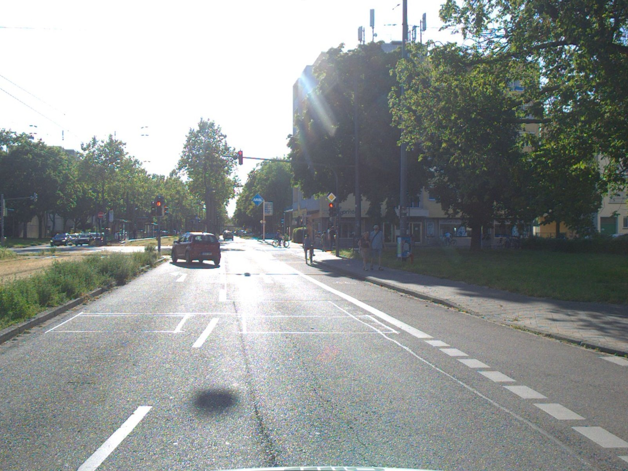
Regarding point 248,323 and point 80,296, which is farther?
point 80,296

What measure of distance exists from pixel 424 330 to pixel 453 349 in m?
1.69

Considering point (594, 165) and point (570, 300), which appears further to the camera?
point (594, 165)

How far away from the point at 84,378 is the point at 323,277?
16.8m

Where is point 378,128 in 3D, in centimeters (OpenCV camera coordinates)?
(389, -621, 3860)

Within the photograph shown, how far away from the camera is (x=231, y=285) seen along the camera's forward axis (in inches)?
725

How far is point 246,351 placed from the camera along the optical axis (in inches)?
315

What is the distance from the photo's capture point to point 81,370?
6.76m

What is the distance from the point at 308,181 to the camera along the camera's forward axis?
139ft

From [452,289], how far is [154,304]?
7646mm

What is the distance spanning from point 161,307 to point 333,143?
30860 millimetres

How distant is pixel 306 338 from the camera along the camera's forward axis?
29.7ft

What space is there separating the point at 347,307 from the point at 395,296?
9.72 ft

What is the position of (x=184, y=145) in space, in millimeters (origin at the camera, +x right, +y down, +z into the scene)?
(-15707, -10344, 76293)

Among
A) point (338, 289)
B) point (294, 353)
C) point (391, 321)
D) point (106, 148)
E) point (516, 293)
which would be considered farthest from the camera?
point (106, 148)

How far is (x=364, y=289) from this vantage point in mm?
17777

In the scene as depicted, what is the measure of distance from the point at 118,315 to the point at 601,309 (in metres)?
8.95

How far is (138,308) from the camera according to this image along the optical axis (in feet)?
40.7

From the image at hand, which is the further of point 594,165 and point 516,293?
point 594,165

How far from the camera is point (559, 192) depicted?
21760mm

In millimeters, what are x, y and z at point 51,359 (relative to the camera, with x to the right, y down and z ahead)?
(-3080, 1386, 7387)

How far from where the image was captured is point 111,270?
723 inches

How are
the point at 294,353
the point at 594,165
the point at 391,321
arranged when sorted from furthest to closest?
the point at 594,165, the point at 391,321, the point at 294,353
